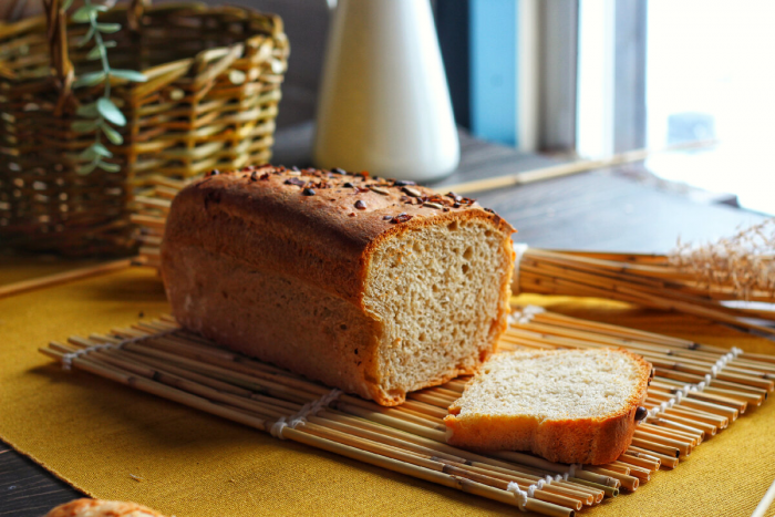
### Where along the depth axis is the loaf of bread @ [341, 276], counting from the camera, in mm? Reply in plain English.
That's 631 mm.

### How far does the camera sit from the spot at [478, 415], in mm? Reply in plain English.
It's roughly 603 mm from the lens.

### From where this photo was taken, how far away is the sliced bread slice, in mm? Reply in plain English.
I'd estimate 612 mm.

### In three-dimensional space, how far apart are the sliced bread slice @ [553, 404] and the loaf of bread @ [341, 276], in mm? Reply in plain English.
roughly 125 mm

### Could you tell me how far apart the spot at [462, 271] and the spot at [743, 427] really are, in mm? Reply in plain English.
They're about 167 mm apart.

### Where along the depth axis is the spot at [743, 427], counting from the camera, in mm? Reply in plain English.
Estimated at 626 mm.

